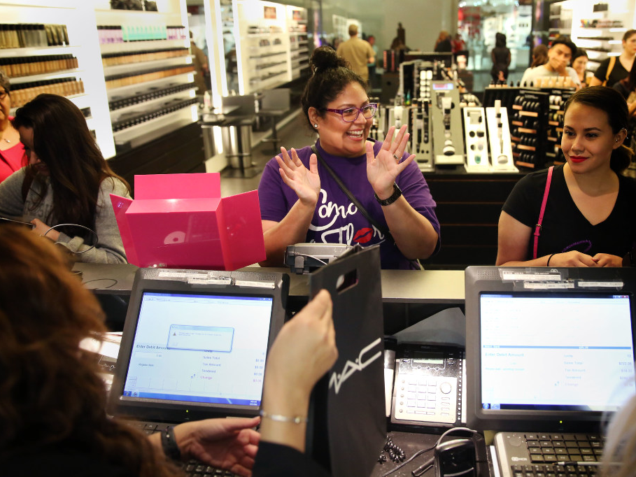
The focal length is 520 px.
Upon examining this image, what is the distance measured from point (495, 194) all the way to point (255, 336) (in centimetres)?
343

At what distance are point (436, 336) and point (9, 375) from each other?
3.65ft

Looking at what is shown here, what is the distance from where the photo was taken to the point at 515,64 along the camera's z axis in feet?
39.6

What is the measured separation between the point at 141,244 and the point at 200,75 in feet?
25.5

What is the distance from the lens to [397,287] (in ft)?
5.25

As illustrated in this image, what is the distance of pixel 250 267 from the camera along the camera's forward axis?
1.83m

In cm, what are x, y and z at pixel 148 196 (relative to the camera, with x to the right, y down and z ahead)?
(-49, -12, 152)

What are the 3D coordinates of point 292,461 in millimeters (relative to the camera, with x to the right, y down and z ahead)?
(-42, 376, 885)

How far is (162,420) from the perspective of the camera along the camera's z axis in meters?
1.37

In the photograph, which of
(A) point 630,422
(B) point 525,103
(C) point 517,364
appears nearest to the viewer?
(A) point 630,422

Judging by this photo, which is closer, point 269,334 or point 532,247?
point 269,334

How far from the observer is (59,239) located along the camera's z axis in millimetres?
2080

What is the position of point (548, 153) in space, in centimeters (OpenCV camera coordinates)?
(195, -72, 442)

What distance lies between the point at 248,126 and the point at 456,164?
4.52 m

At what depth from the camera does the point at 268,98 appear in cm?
918

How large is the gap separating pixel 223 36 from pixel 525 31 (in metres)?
7.19

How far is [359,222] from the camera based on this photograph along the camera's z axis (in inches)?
84.5

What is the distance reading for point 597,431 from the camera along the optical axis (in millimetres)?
1217

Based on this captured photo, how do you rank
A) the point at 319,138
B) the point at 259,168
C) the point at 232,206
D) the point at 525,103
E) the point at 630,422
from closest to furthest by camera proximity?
the point at 630,422 → the point at 232,206 → the point at 319,138 → the point at 525,103 → the point at 259,168

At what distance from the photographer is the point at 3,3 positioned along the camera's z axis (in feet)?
14.6

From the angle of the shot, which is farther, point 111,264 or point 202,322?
point 111,264

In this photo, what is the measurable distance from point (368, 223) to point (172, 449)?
4.03ft
